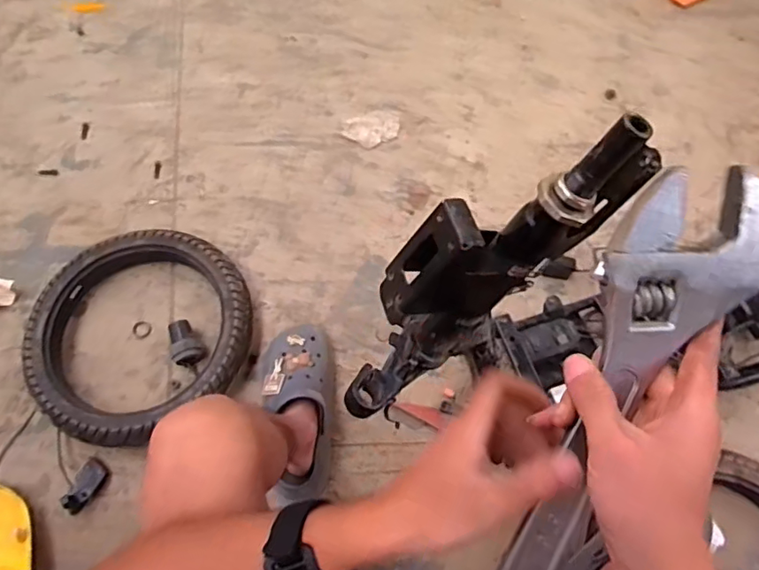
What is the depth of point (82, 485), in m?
0.83
